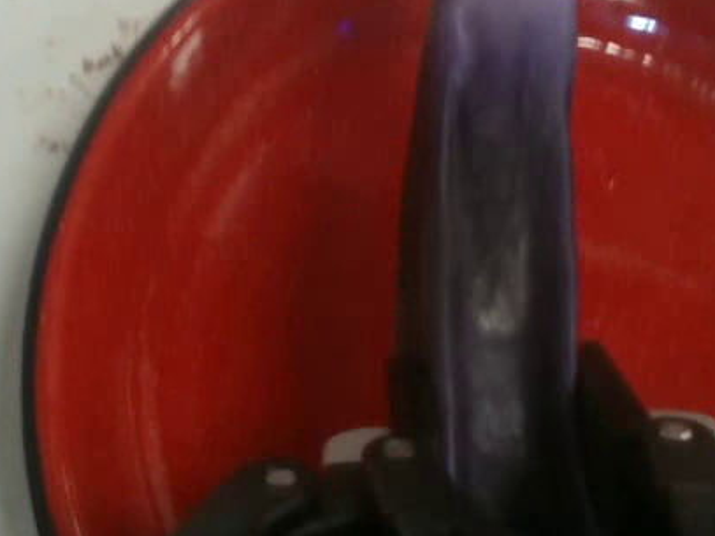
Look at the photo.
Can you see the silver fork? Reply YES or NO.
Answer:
NO.
